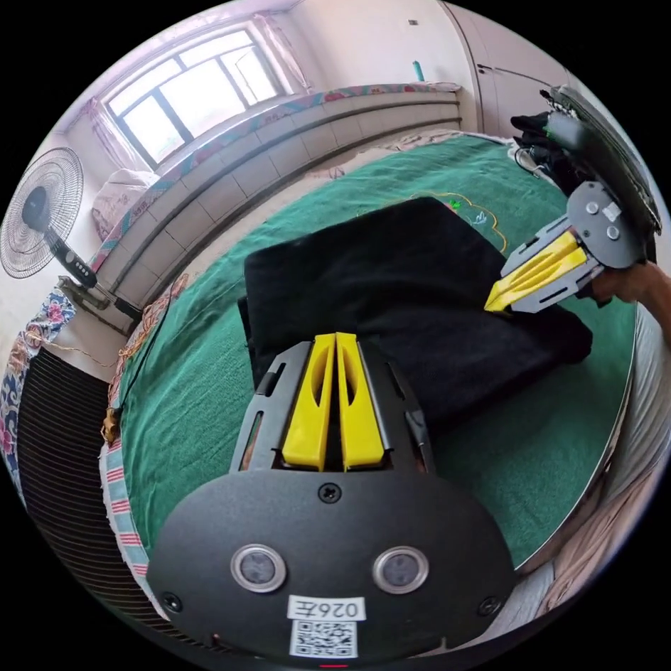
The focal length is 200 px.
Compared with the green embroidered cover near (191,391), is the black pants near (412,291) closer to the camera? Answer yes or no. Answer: yes
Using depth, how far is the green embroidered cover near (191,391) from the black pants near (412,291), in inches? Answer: 16.0 in
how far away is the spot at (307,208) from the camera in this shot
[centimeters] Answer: 43.7 cm
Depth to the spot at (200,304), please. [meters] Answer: 0.405 m
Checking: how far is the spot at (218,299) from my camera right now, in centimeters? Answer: 40.3 cm
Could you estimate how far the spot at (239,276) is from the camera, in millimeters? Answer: 410 mm
